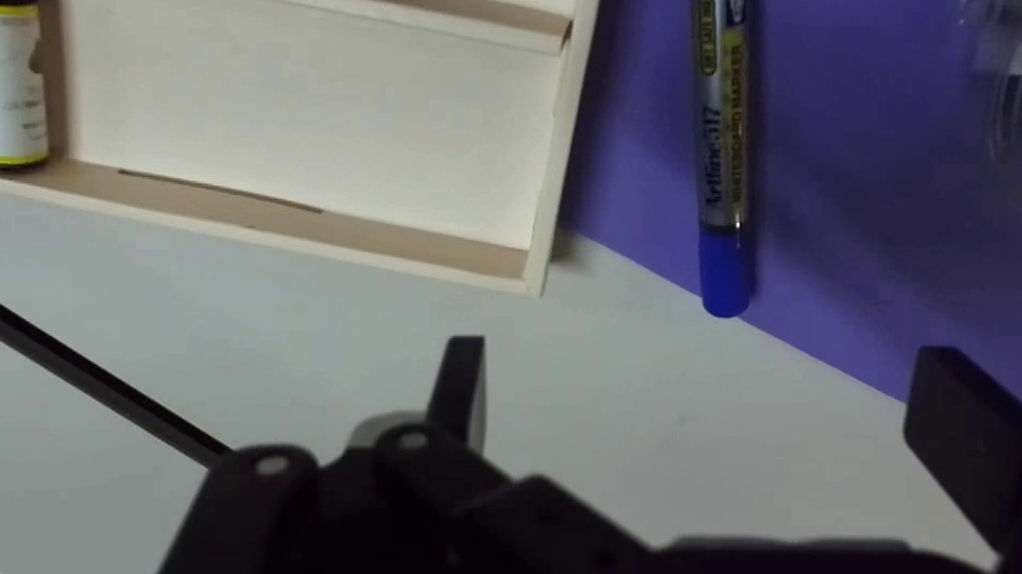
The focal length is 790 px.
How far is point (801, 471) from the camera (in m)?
0.343
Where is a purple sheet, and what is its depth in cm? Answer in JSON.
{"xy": [852, 158], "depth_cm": 27.3}
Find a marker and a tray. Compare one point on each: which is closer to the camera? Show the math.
Marker: at (720, 125), depth: about 25.5 cm
Tray: at (313, 103), depth: about 28.2 cm
Comparison: 25.5 < 28.2
Closer: marker
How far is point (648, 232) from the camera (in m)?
0.294
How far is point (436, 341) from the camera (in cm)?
33.0
